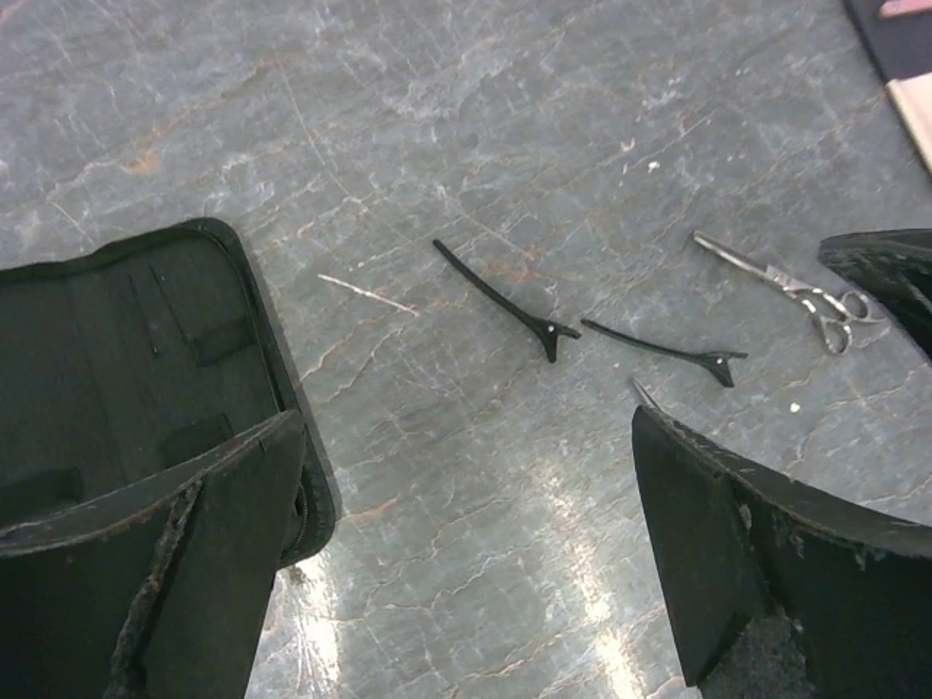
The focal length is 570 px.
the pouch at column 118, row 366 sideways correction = left: 8.2 in
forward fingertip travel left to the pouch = 5.0 in
